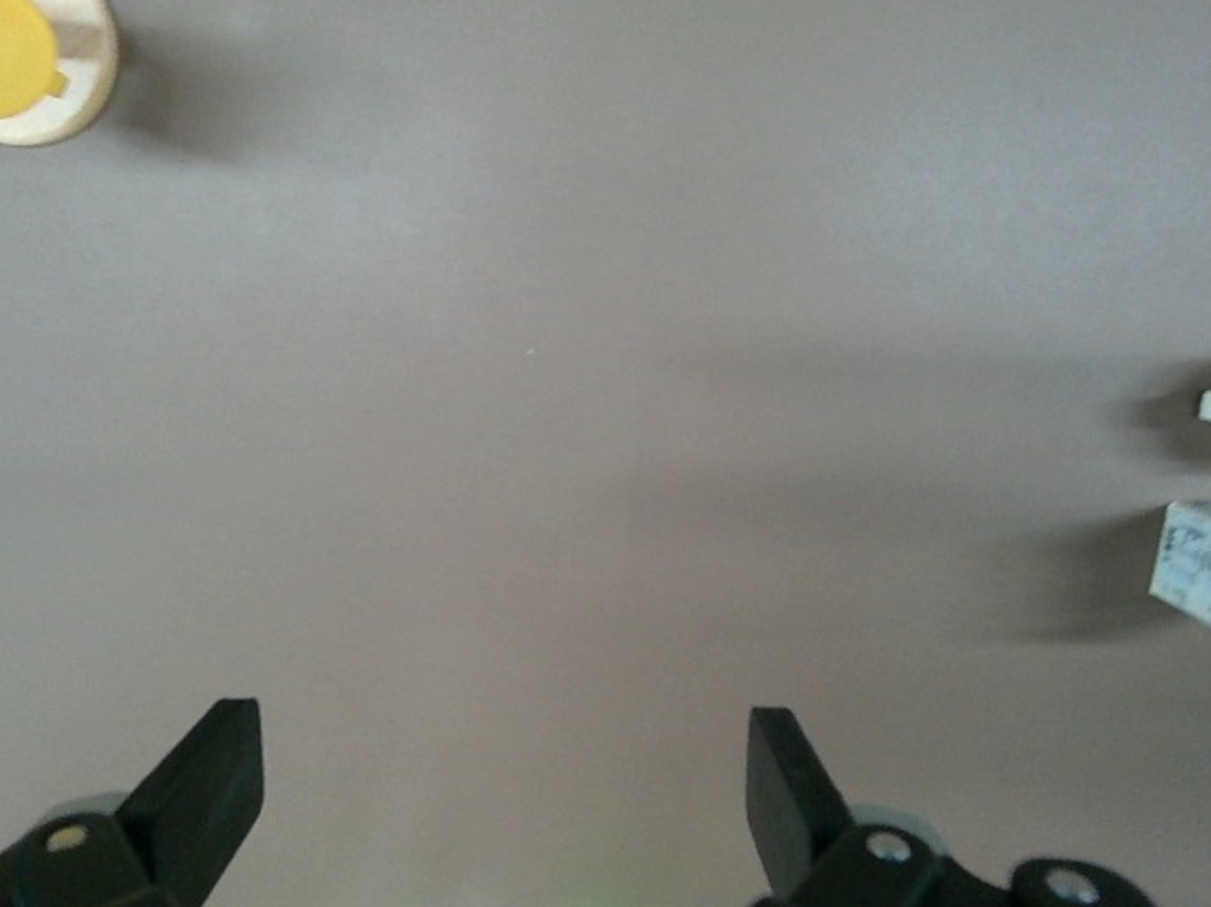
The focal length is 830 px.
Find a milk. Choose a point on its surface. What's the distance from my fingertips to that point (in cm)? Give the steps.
Where the fingertips would meet: pixel (505, 753), depth ≈ 16.4 cm
Milk: pixel (1197, 566), depth ≈ 56.9 cm
Ahead = object depth - fingertip depth = 56.9 - 16.4 = 40.5 cm
Right of the fingertips ≈ 45.4 cm
Down from the fingertips ≈ 2.5 cm
Total distance = √(ahead² + right² + down²) = √(40.5² + 45.4² + 2.5²) = 60.9 cm
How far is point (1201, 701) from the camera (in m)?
0.631
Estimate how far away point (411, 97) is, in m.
0.542
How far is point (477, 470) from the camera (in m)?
0.595
